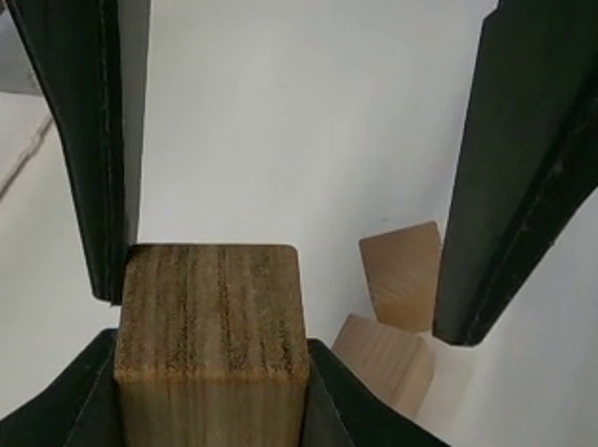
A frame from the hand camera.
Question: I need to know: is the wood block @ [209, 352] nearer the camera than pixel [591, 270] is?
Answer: yep

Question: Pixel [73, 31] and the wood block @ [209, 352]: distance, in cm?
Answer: 5 cm

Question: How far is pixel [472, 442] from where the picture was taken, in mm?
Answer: 265 mm

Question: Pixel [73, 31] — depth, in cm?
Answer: 10 cm

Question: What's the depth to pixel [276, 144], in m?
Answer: 0.37 m

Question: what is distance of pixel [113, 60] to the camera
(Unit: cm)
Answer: 10 cm

